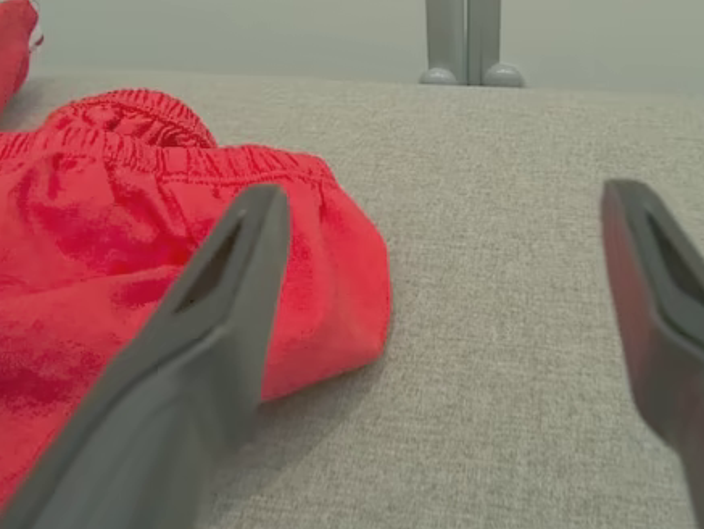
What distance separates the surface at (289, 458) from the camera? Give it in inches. ~9.2in
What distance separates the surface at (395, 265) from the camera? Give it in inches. ~11.5in
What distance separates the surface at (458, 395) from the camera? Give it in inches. ~9.6in
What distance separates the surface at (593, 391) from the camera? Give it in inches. ~9.4in
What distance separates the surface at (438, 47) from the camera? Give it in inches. ~26.7in
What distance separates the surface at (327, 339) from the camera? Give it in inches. ~9.0in
